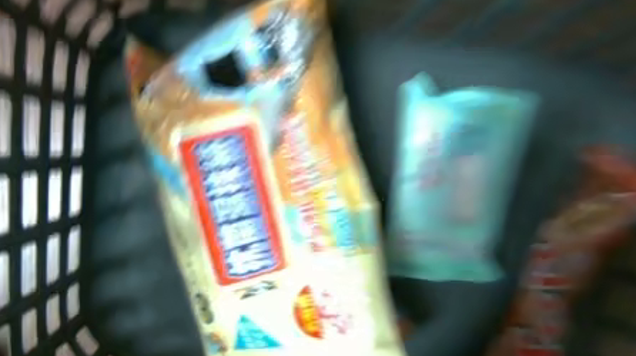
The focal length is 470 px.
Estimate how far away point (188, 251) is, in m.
0.259
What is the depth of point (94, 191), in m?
0.289
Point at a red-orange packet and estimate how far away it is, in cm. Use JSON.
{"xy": [569, 281], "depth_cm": 31.4}
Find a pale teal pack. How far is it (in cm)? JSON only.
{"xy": [455, 187], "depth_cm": 28.6}
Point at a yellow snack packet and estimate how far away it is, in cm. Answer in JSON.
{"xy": [261, 200], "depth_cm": 24.7}
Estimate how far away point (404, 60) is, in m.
0.290
